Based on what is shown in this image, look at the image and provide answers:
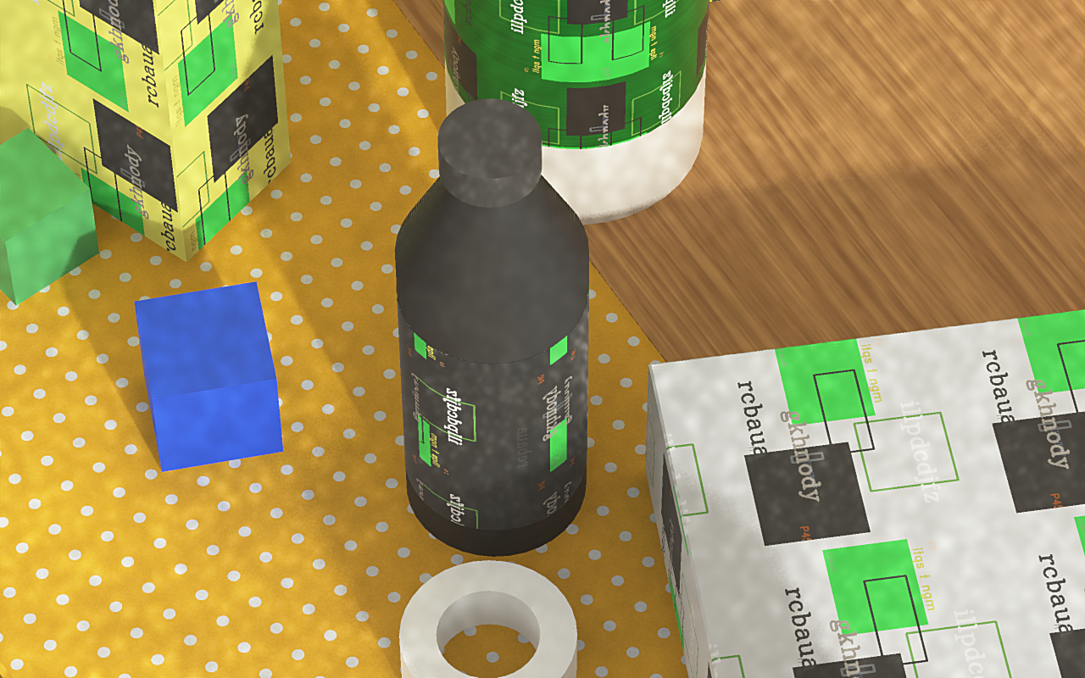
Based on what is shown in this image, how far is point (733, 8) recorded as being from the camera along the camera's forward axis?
142.0cm

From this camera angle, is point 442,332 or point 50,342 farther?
point 50,342

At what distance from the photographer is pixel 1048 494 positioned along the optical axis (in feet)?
4.018

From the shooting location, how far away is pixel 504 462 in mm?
1241

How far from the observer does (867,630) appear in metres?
1.195

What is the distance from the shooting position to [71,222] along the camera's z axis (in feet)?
4.376

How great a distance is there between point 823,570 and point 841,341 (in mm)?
86

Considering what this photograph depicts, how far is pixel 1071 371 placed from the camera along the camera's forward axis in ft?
4.109

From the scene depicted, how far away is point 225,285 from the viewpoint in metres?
1.348

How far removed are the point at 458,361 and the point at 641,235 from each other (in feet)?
0.566

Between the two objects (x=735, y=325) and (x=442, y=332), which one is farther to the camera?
(x=735, y=325)

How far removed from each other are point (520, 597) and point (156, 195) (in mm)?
194

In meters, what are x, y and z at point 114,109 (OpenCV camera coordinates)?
(-0.139, -0.074, 1.313)

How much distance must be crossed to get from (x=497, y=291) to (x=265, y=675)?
158 millimetres

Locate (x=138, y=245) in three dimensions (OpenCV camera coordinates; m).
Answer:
(-0.136, -0.031, 1.358)

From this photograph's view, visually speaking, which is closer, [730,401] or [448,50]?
[730,401]

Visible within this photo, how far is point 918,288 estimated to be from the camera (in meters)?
1.345
